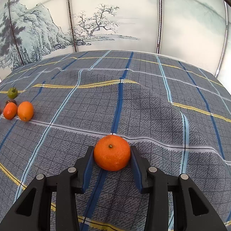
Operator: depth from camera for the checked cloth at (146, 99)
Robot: Approximately 164 millimeters.
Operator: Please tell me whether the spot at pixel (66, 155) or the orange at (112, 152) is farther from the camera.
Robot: the spot at pixel (66, 155)
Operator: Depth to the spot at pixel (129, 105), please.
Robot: The camera is 178 millimeters from the spot at pixel (129, 105).
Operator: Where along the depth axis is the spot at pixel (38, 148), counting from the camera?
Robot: It's roughly 127 millimeters from the lens.
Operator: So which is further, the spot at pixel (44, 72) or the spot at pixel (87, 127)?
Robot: That would be the spot at pixel (44, 72).
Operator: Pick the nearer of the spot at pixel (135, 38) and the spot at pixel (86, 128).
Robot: The spot at pixel (86, 128) is in front.
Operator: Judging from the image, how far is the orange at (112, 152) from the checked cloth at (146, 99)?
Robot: Roughly 102 millimeters.
